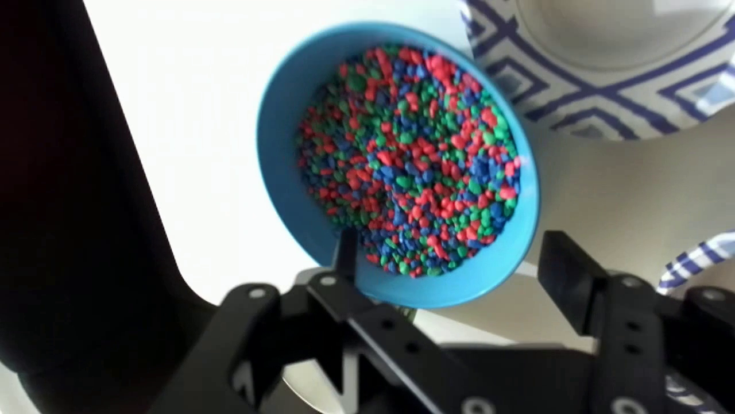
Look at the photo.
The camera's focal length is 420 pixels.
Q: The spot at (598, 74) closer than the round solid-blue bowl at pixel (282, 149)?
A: yes
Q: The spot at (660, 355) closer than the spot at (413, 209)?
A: yes
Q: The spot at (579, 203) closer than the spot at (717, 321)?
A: no
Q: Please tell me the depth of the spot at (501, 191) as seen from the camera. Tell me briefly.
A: Around 248mm.
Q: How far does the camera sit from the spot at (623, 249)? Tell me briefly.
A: 271mm, roughly.
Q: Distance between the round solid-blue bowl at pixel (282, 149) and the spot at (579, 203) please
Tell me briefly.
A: Looks like 199mm.
